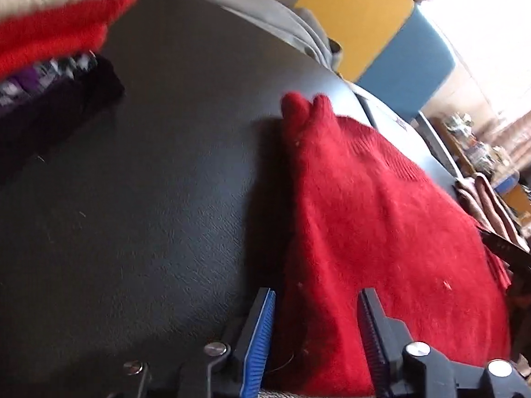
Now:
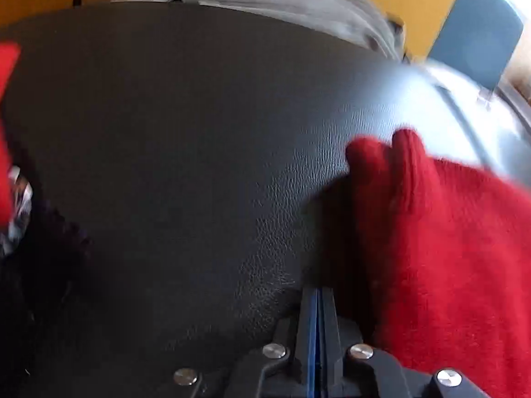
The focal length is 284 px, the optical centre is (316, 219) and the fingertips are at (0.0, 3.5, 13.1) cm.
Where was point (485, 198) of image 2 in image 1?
[374, 143]
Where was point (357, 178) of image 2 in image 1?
[286, 117]
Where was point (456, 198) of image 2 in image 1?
[352, 138]
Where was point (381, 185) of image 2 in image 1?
[301, 119]
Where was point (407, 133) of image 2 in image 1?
[322, 96]
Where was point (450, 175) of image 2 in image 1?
[349, 125]
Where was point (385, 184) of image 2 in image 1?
[303, 119]
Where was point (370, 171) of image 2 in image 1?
[294, 110]
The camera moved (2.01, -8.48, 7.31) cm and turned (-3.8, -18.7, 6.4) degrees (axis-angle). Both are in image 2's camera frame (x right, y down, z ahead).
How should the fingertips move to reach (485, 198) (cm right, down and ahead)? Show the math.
In image 1: (374, 143)
Lens distortion: noticeable, but triangulation still works here
Without the rotation = (374, 143) rotated by (3.8, 18.7, -6.4) degrees = (472, 98)
Parallax in y = 98 - 198 = -100 px
Pixels from centre = 98 - 219 = -121 px
Depth = (focal length · move down - pixels from centre · move ahead) / parallax = (284 · (-8.48) - (-121) · 7.31) / (-100) = (-2408.32 - (-884.51)) / (-100) = -1523.81 / (-100) = 15.2 cm
Right of the camera ≈ 10.4 cm
Down from the camera ≈ -1.3 cm
Offset = (right, down, depth) - fingertips = (10.4, -1.3, 15.2) - (0.0, 3.5, 13.1) = (10.4, -4.8, 2.1) cm
Is that point where the fingertips would close? no
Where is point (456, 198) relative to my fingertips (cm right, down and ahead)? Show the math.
In image 1: (352, 138)
Lens distortion: noticeable, but triangulation still works here
Without the rotation = (352, 138) rotated by (3.8, 18.7, -6.4) degrees = (444, 98)
Parallax in y = 98 - 198 = -100 px
Pixels from centre = 98 - 219 = -121 px
Depth = (focal length · move down - pixels from centre · move ahead) / parallax = (284 · (-8.48) - (-121) · 7.31) / (-100) = (-2408.32 - (-884.51)) / (-100) = -1523.81 / (-100) = 15.2 cm
Right of the camera ≈ 8.2 cm
Down from the camera ≈ -1.2 cm
Offset = (right, down, depth) - fingertips = (8.2, -1.2, 15.2) - (0.0, 3.5, 13.1) = (8.2, -4.7, 2.1) cm
Is that point where the fingertips would close? no
